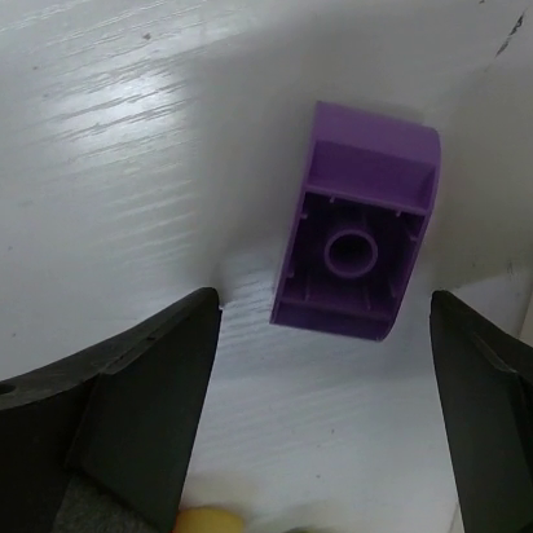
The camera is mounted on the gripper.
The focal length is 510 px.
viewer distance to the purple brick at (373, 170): 0.118m.
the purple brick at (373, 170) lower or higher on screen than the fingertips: Higher.
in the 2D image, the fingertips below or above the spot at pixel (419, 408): Above.
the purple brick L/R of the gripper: Right.
